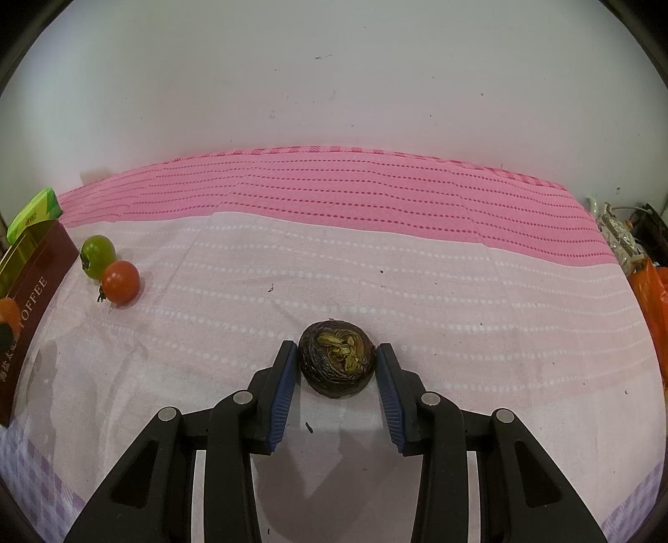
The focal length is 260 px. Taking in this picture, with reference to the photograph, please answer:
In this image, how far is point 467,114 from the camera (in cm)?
24.0

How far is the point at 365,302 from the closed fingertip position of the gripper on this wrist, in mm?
37

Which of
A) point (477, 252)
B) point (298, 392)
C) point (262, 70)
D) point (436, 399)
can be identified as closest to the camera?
point (436, 399)

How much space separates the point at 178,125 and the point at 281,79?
0.163 metres

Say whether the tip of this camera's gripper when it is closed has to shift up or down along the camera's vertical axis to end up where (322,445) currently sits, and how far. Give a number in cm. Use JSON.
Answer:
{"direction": "down", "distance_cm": 3.7}

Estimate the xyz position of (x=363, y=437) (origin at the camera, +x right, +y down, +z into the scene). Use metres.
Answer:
(0.013, 0.071, 0.102)

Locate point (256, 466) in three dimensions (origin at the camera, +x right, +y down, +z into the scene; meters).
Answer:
(-0.036, 0.083, 0.090)

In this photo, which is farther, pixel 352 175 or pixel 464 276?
pixel 352 175

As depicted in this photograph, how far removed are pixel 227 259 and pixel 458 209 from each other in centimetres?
20.6

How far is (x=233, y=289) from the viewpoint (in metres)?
0.152

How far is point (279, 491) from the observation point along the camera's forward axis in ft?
0.274

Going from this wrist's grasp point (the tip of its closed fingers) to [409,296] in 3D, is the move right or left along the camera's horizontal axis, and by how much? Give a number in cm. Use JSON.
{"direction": "right", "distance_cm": 4.4}

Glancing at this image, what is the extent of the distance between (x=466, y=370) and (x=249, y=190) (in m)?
0.233

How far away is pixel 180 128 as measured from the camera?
10.60 inches

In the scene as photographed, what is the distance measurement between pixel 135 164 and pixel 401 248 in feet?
1.448

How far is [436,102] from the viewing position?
23.7 cm

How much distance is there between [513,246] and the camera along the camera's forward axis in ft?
0.629

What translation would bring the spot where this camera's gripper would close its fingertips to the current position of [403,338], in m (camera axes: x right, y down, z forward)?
(0.036, -0.005, 0.007)

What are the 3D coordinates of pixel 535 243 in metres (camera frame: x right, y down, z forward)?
(0.197, -0.038, 0.197)

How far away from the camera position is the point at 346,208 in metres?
0.211

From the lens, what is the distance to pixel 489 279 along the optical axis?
0.167 m

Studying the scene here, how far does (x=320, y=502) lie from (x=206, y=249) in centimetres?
17.6

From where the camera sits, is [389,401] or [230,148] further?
[230,148]

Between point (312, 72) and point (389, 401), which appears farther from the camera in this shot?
point (312, 72)

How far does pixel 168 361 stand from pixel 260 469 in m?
0.077

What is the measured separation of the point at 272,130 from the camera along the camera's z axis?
281 mm

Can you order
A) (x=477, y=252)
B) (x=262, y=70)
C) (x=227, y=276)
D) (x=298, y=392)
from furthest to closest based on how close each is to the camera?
(x=262, y=70), (x=477, y=252), (x=227, y=276), (x=298, y=392)
